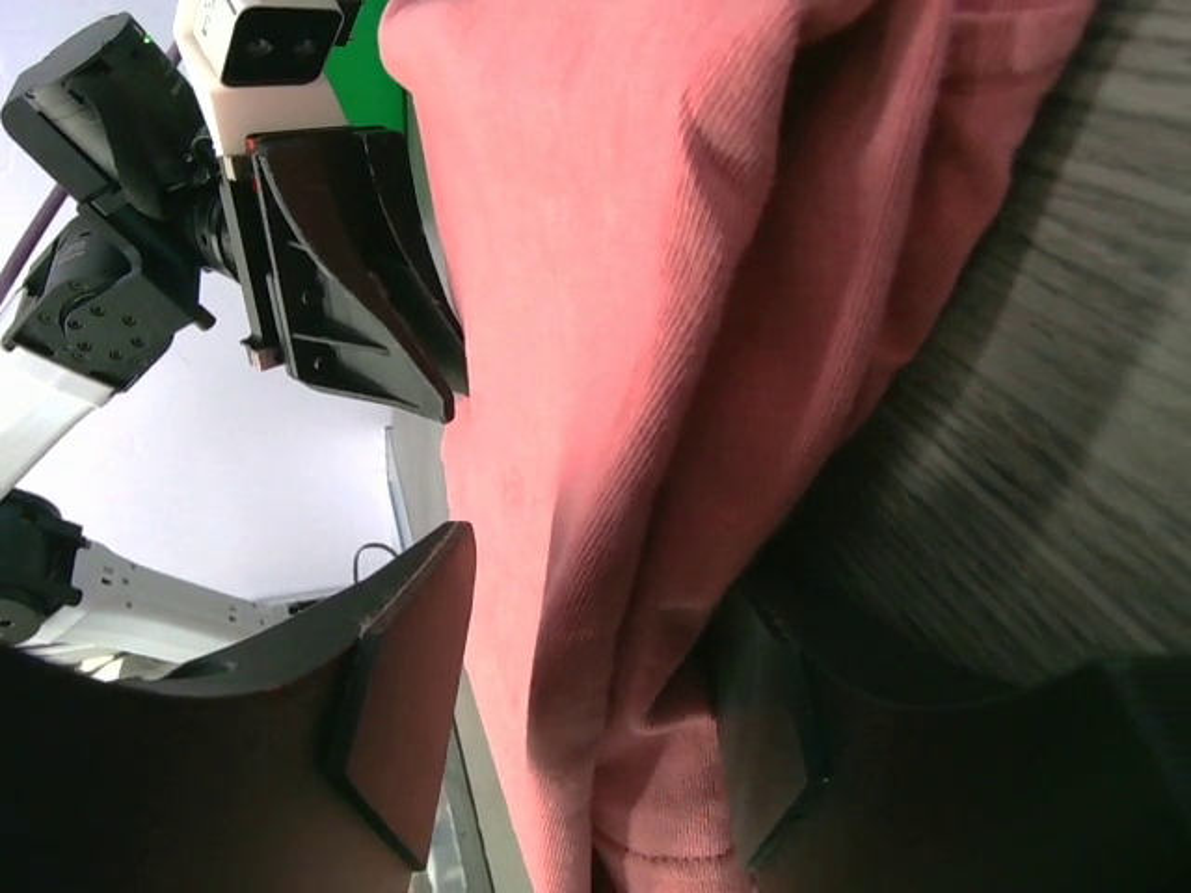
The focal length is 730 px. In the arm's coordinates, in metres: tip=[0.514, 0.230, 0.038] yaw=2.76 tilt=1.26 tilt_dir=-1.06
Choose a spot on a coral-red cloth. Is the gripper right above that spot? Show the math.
Coral-red cloth: at (700, 252)
Going straight down, the gripper lands at: (695, 518)
Offset right in the picture ≈ 0.057 m
Offset up in the picture ≈ 0.054 m
Picture right, in the arm's axes = (cos(yaw), sin(yaw)) = (cos(2.76), sin(2.76)) = (-0.928, 0.372)
Picture up, in the arm's axes = (-sin(yaw), cos(yaw)) = (-0.372, -0.928)
Move = offset right × picture right + offset up × picture up = 0.057 × (-0.928, 0.372) + 0.054 × (-0.372, -0.928) = (-0.073, -0.029) m
New position = tip + move = (0.514, 0.230) + (-0.073, -0.029) = (0.441, 0.201) m
Length of the move = √((-0.073)² + (-0.029)²) = 0.079 m
Lined up (within 0.02 m)? 0.079 ≥ 0.02, so no
